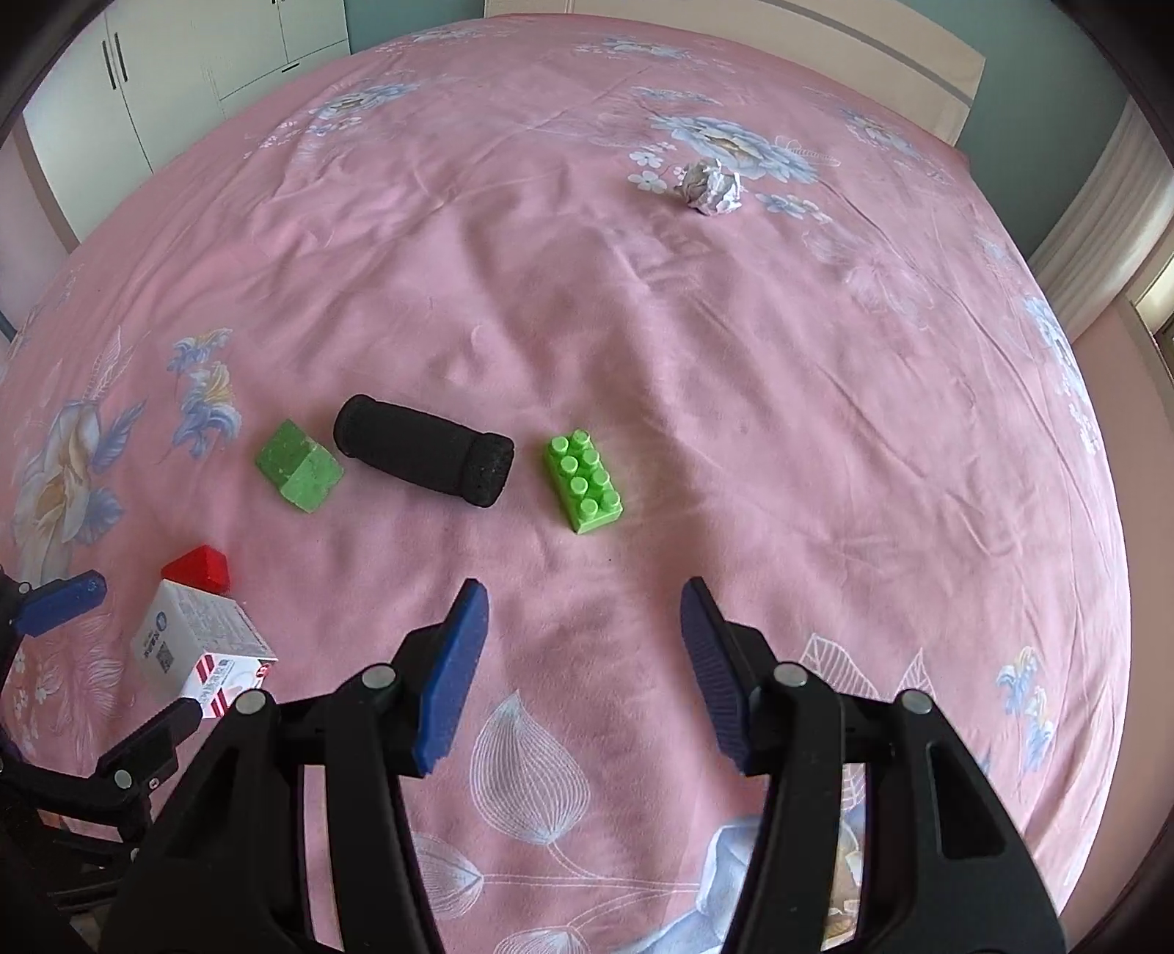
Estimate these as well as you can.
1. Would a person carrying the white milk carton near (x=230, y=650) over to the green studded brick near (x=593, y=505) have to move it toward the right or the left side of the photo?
right
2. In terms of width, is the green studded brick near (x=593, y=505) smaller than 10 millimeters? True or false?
false
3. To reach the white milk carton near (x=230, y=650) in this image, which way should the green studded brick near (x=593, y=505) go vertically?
down
